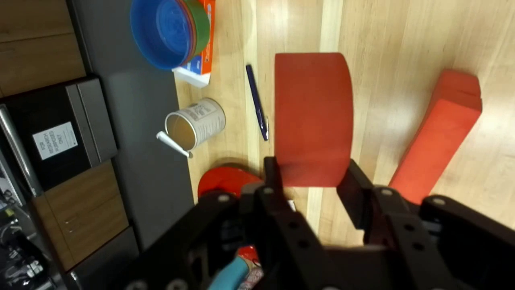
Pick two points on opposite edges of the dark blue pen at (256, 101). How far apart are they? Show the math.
True span ≈ 13.5 cm
Edges: (246, 65), (267, 139)
Apparent span = √((267 − 246)² + (139 − 65)²) = 77 px
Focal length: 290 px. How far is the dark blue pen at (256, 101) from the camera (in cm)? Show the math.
Distance = focal length × true span / apparent span = 290 × 13.5 / 77 = 50.8 cm
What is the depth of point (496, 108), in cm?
34.3
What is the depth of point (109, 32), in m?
2.195
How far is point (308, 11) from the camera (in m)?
0.406
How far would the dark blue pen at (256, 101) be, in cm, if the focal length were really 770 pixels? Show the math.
Distance = focal length × true span / apparent span = 770 × 13.5 / 77 = 135.0 cm
